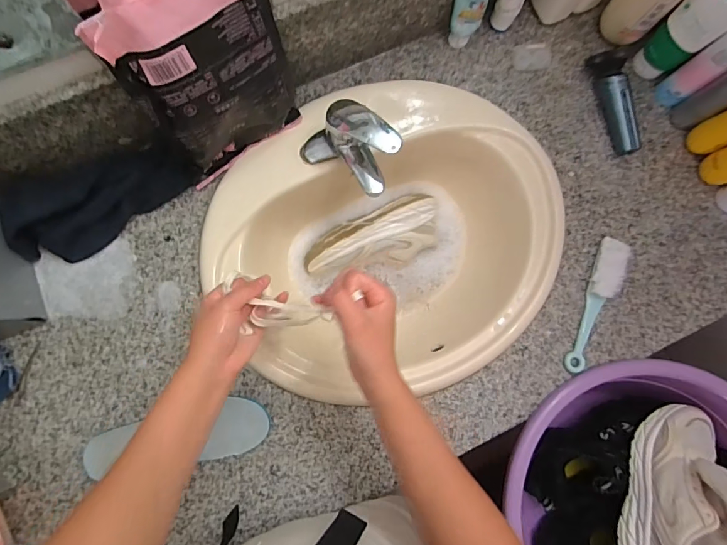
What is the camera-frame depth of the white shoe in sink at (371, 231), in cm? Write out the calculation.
Opposite edges: (305, 271), (436, 211)
Real size parallel to the image plane ≈ 24.0 cm
Size in pixels = sqrt((436 - 305)^2 + (271 - 211)^2) = 144 px
Focal length ≈ 410 px
Depth = focal length * real size / size in pixels = 410 * 24.0 / 144 = 68.3 cm
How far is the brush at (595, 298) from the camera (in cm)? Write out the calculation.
Opposite edges: (618, 239), (575, 374)
Real size parallel to the image plane ≈ 20.7 cm
Size in pixels = sqrt((618 - 575)^2 + (374 - 239)^2) = 142 px
Depth = focal length * real size / size in pixels = 410 * 20.7 / 142 = 59.8 cm
